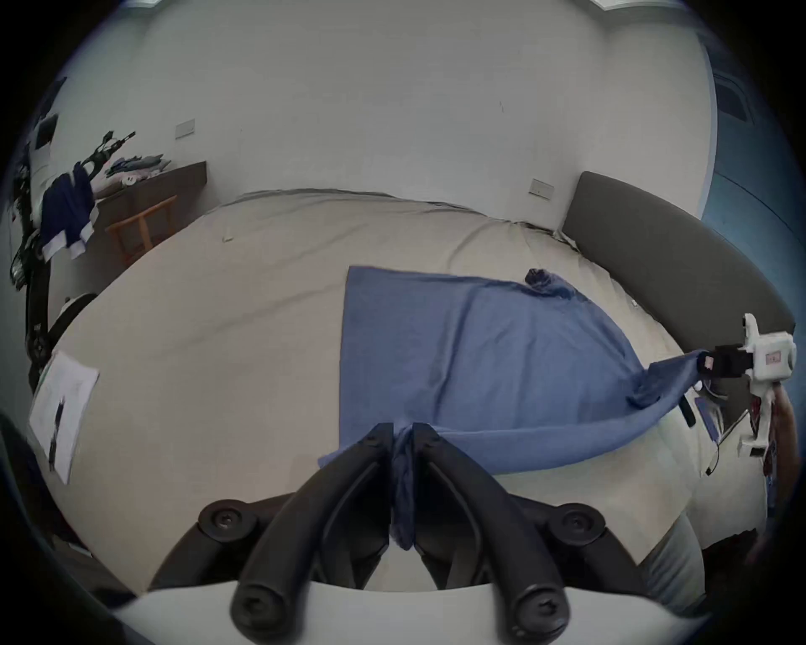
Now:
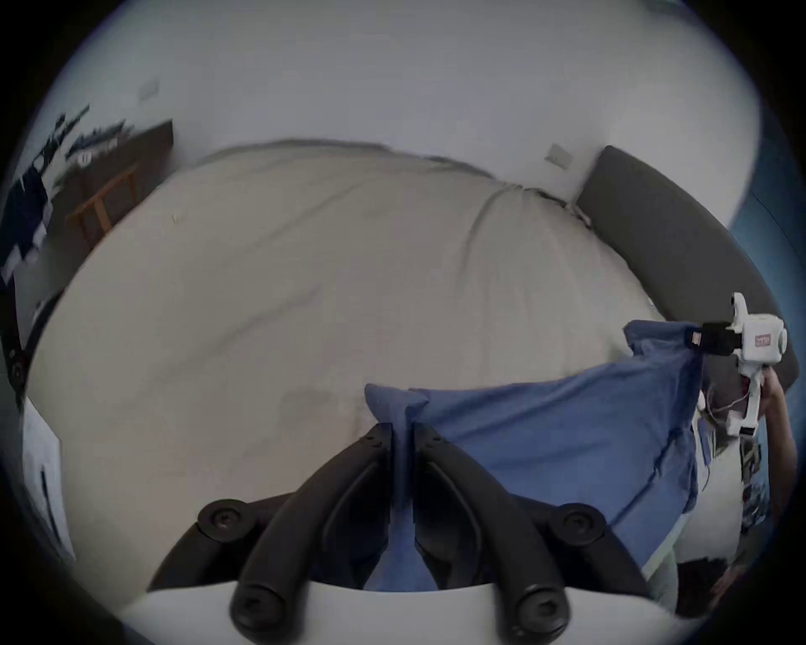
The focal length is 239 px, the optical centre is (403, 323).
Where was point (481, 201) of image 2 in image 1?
[469, 233]
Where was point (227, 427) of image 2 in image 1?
[275, 356]
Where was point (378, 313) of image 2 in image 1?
[385, 298]
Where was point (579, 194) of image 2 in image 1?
[563, 221]
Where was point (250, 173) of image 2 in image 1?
[281, 211]
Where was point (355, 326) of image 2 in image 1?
[369, 304]
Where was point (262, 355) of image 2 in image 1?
[305, 317]
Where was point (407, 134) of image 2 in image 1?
[407, 182]
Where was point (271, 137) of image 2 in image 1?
[293, 183]
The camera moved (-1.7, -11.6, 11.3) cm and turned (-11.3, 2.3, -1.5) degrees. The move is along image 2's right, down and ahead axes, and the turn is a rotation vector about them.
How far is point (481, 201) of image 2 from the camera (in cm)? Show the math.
In image 1: (469, 233)
Lens distortion: too large to triangulate
Depth ~ 64.6 cm
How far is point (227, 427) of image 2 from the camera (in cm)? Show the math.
In image 1: (275, 356)
Lens distortion: too large to triangulate
Depth ~ 17.3 cm
